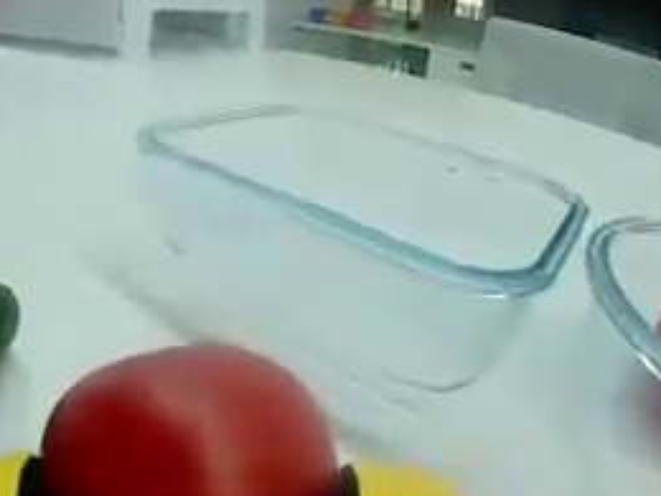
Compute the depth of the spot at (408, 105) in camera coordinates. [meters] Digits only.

0.733

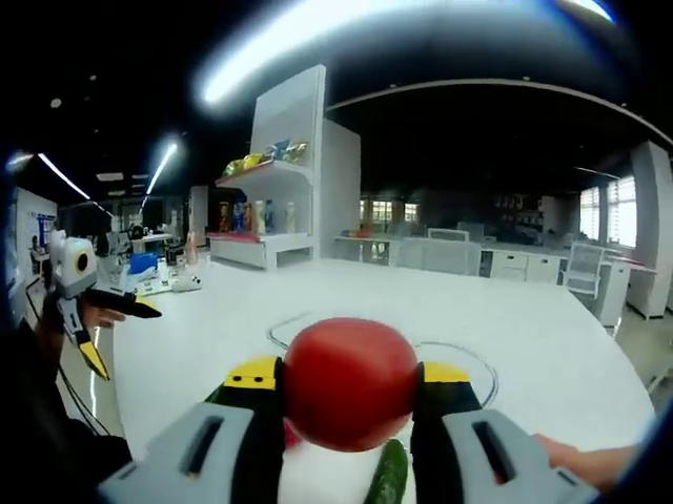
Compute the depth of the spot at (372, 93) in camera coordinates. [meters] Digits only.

2.432

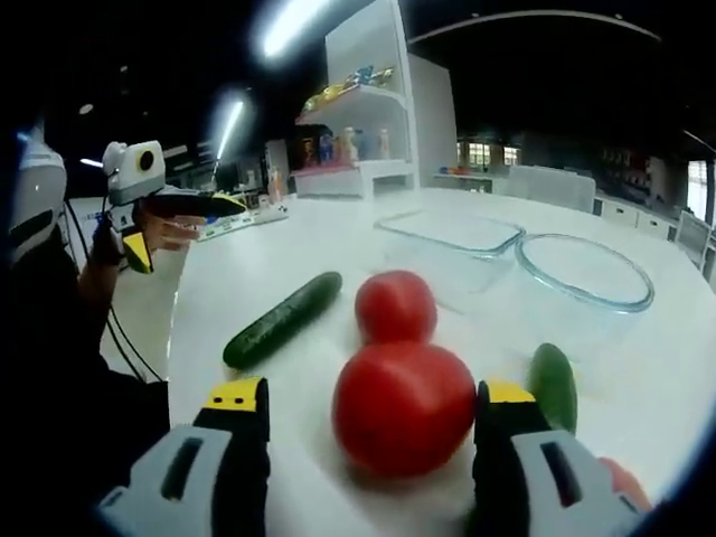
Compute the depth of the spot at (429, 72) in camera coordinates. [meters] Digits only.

2.466

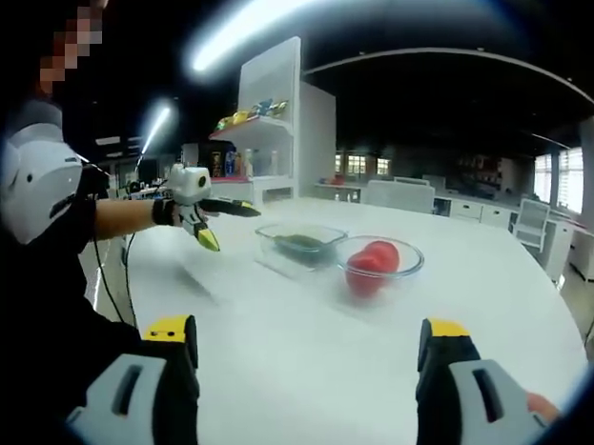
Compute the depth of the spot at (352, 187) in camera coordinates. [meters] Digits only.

2.827

